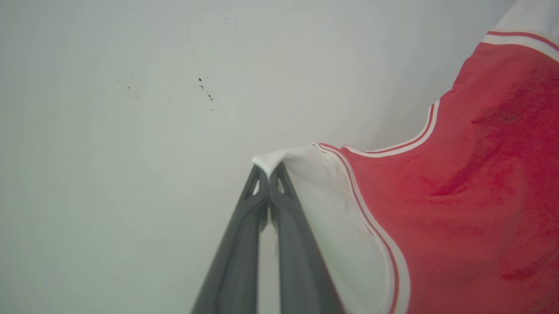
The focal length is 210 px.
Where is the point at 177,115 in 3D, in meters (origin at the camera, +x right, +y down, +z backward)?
(-0.154, -0.053, -0.327)

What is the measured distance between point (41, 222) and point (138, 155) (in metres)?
0.16

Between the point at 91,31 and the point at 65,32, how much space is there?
0.03 m

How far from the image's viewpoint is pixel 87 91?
286 millimetres

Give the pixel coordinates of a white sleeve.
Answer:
(322, 205)

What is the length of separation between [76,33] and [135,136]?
0.502 feet

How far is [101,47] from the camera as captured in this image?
0.923ft

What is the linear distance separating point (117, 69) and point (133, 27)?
0.06 meters

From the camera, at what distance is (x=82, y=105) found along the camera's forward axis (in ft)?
0.94

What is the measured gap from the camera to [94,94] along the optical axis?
289mm

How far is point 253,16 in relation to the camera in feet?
1.08

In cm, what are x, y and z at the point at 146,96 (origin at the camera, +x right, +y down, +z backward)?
(-19.2, -7.9, -30.8)

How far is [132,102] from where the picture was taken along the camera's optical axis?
0.996 feet

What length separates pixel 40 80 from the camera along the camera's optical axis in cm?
25.7

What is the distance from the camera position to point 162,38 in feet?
0.99
